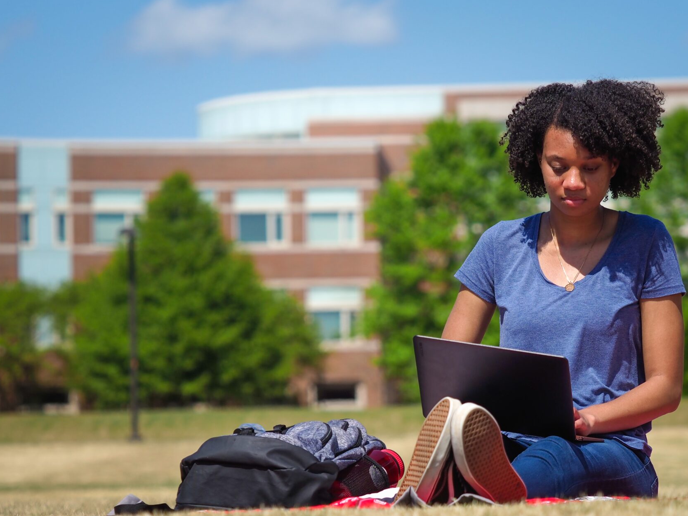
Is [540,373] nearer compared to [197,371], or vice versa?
[540,373]

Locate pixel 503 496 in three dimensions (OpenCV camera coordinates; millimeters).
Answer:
(557, 836, 3605)

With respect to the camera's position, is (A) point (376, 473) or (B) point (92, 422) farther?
(B) point (92, 422)

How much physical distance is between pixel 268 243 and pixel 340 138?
19.5ft

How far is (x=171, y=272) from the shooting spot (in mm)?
35603

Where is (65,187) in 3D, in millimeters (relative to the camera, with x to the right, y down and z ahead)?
(-11407, -2890, 42800)

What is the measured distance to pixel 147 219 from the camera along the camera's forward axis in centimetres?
3649

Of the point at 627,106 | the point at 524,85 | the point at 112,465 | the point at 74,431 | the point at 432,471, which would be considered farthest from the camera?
the point at 524,85

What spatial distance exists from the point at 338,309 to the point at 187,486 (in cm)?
3866

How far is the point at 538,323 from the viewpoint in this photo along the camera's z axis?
161 inches

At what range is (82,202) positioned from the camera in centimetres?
4290

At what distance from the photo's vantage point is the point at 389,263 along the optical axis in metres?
37.7

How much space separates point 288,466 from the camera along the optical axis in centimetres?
387

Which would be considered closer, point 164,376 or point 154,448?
point 154,448

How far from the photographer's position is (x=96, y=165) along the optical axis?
1687 inches

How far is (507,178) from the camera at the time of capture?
37168mm

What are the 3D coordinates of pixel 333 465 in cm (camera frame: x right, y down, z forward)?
(-4, 80, 398)

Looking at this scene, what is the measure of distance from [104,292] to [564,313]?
109 feet

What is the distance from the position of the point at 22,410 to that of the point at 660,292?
40543mm

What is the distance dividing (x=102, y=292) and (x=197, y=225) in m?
4.03

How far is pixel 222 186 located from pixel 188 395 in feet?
31.9

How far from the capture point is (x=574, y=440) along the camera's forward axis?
152 inches

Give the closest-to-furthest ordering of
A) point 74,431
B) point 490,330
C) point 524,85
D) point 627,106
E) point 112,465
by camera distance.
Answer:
point 627,106 < point 112,465 < point 74,431 < point 490,330 < point 524,85
